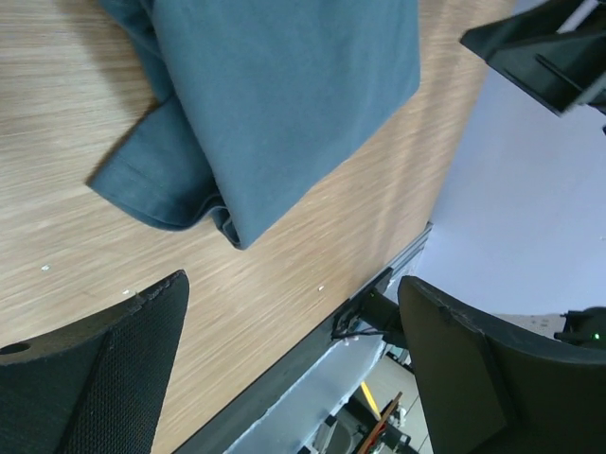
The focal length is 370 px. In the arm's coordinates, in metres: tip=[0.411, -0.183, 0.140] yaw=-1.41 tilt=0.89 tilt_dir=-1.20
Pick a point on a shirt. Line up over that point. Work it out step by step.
Shirt: at (276, 95)
Spot straight below the gripper: (127, 169)
Error right in the picture ~ 0.080 m
Error up in the picture ~ 0.029 m
Picture right, in the arm's axes = (cos(yaw), sin(yaw)) = (cos(-1.41), sin(-1.41)) = (0.160, -0.987)
Picture up, in the arm's axes = (-sin(yaw), cos(yaw)) = (0.987, 0.160)
Move = error right * picture right + error up * picture up = 0.080 * (0.160, -0.987) + 0.029 * (0.987, 0.160) = (0.041, -0.074) m
Target = tip + move = (0.411, -0.183) + (0.041, -0.074) = (0.452, -0.257) m
Distance to move = sqrt(0.041**2 + (-0.074)**2) = 0.085 m
Lined up before moving (within 0.02 m)? 0.085 >= 0.02, so no
